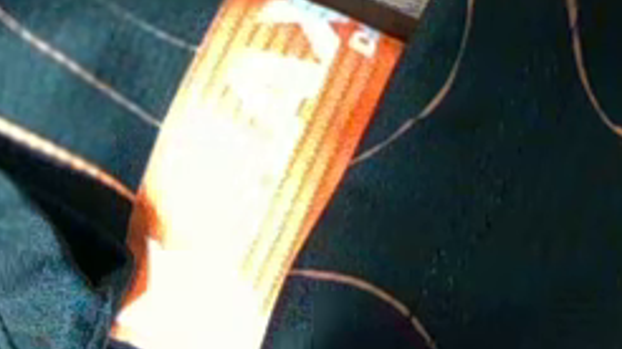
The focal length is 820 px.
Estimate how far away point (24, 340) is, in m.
0.11
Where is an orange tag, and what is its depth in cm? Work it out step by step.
Position in the image: (289, 72)
Opposite edges: (156, 145), (314, 218)
Apparent size = √((314 − 156)² + (218 − 145)²) = 174 px
Actual size ≈ 2.3 cm
Depth = focal length × actual size ÷ apparent size = 820 × 2.3 ÷ 174 = 10.8 cm
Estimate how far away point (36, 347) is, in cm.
10.6
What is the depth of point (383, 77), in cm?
11.2
